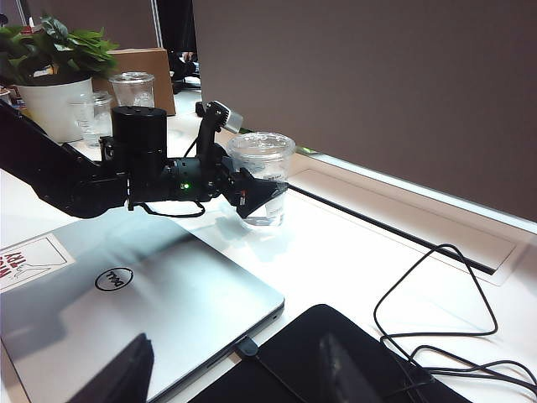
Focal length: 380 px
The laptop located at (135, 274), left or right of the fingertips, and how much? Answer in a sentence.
I need to move sideways to line up with the laptop located at (135, 274), and the move is 15.3 cm left.
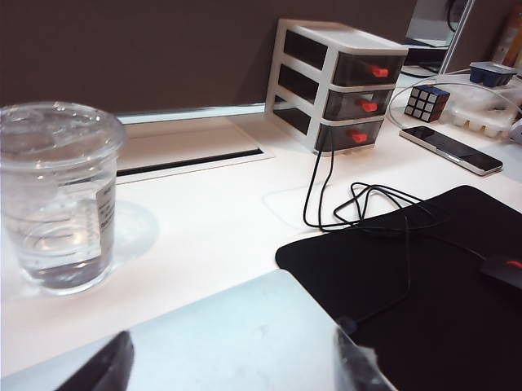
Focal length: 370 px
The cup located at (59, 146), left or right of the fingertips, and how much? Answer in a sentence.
I need to move sideways to line up with the cup located at (59, 146), and the move is 12.4 cm left.
